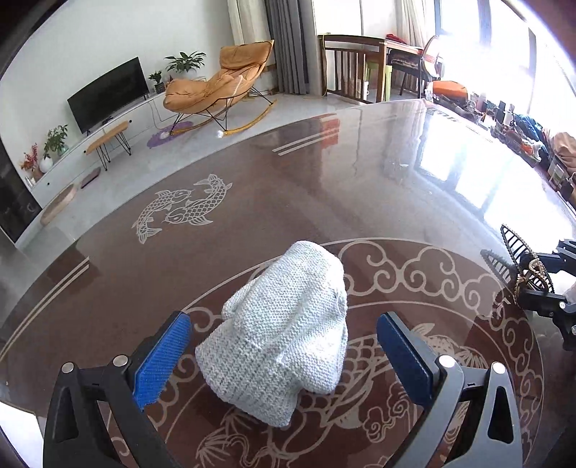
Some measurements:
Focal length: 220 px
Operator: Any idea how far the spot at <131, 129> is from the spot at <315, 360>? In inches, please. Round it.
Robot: ~99 inches
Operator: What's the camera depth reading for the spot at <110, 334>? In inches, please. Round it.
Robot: ~5 inches
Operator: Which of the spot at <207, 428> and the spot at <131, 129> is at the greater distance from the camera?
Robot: the spot at <131, 129>
